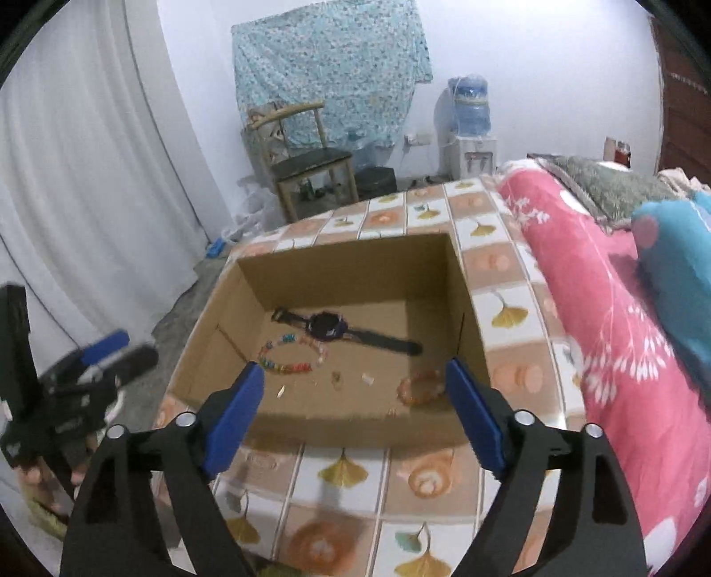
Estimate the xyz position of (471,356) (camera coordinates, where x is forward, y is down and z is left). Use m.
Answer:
(0.243, 0.057, -0.113)

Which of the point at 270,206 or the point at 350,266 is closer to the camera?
the point at 350,266

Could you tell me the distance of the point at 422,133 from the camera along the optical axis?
165.0 centimetres

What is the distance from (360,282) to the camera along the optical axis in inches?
15.79

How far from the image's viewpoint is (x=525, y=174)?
0.55m

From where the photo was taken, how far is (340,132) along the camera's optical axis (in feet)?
5.49

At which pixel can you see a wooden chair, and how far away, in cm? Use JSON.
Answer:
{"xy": [307, 156], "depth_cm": 141.2}

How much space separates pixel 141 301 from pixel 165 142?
977mm

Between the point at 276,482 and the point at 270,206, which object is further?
the point at 270,206

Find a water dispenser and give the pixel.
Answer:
(466,129)

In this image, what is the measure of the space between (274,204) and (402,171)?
965 millimetres

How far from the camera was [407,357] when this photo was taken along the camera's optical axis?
343 millimetres

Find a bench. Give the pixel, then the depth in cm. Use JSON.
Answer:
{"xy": [342, 480], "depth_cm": 25.2}

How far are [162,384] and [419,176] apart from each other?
2.06 metres

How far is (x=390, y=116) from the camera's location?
1.57 m

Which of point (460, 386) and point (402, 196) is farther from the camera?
point (402, 196)

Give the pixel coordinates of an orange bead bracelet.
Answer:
[421,389]

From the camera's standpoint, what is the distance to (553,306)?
0.33m

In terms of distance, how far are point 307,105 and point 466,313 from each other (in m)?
1.58

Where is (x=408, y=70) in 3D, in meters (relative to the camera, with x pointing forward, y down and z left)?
(1.320, -1.477, -0.358)

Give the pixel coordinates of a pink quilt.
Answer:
(590, 320)

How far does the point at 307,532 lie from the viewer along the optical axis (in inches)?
8.24
